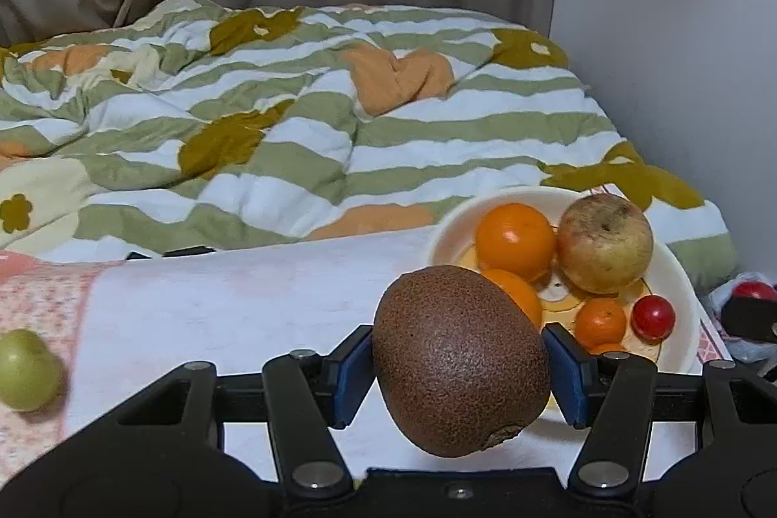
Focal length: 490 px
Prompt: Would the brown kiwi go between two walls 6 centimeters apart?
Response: Yes

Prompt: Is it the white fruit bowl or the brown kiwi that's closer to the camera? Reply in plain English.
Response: The brown kiwi is closer to the camera.

